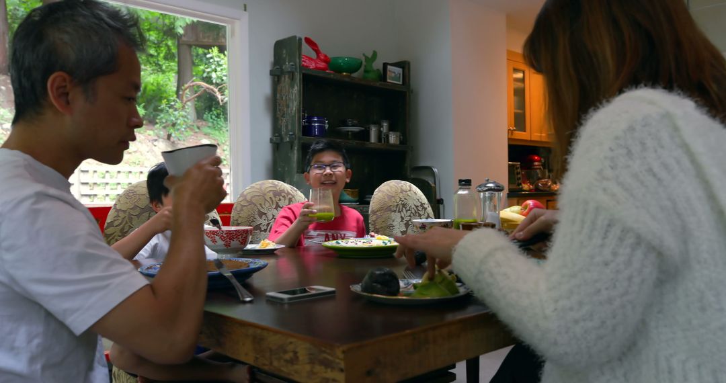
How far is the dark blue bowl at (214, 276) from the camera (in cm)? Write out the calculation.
Edges: (141, 273), (268, 264)
Actual span ≈ 26.5 cm
Apparent span = sqrt((268 - 141)^2 + (273 - 264)^2) = 127 px
Focal length ≈ 550 px
Distance = focal length * actual span / apparent span = 550 * 26.5 / 127 = 114.8 cm
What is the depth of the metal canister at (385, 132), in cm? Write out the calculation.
Edges: (385, 119), (384, 143)
Actual span ≈ 20.7 cm
Apparent span = sqrt((385 - 384)^2 + (143 - 119)^2) = 24 px
Distance = focal length * actual span / apparent span = 550 * 20.7 / 24 = 474.4 cm
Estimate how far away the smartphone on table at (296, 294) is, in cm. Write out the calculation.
Edges: (267, 299), (334, 288)
Actual span ≈ 12.4 cm
Apparent span = sqrt((334 - 267)^2 + (299 - 288)^2) = 68 px
Distance = focal length * actual span / apparent span = 550 * 12.4 / 68 = 100.3 cm
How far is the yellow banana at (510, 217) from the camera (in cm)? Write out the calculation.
Edges: (499, 213), (523, 219)
Actual span ≈ 11.2 cm
Apparent span = sqrt((523 - 499)^2 + (219 - 213)^2) = 25 px
Distance = focal length * actual span / apparent span = 550 * 11.2 / 25 = 246.4 cm
